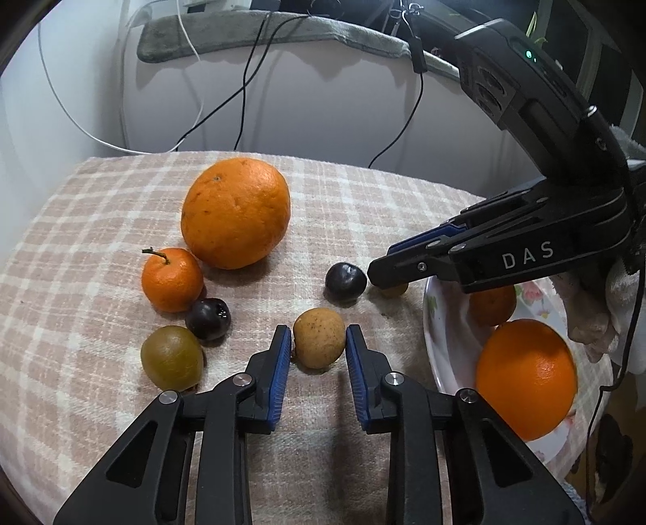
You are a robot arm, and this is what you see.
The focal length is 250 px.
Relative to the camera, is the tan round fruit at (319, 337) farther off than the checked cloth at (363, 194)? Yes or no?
No
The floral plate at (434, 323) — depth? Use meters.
Roughly 0.124 m
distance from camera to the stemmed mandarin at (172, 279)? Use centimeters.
Roughly 11.3 cm
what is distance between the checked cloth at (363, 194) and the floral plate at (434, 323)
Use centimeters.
Roughly 16.7 cm
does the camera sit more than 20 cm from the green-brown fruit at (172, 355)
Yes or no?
No
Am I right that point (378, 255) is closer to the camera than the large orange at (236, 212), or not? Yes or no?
No
